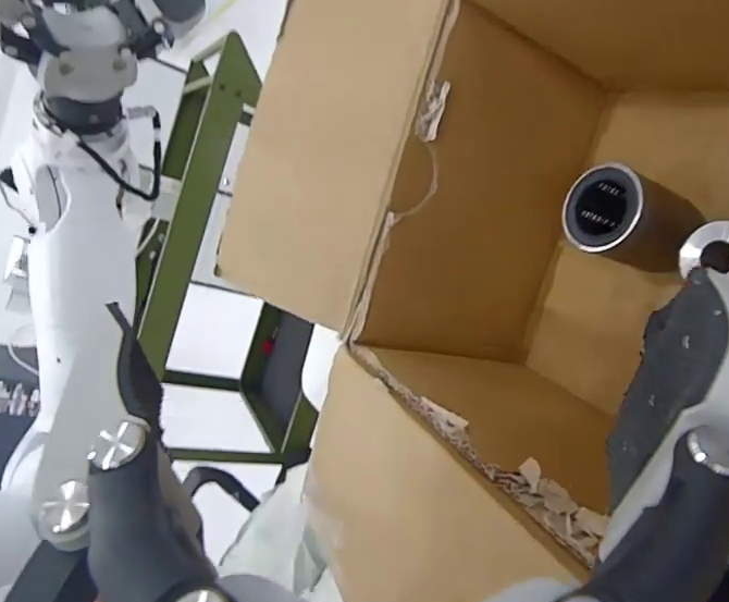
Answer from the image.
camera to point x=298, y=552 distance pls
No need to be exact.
788 mm

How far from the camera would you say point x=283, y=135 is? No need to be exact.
358 mm

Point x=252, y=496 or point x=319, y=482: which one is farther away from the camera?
point x=252, y=496

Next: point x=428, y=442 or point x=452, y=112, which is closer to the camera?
point x=428, y=442

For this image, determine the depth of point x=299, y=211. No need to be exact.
354 mm

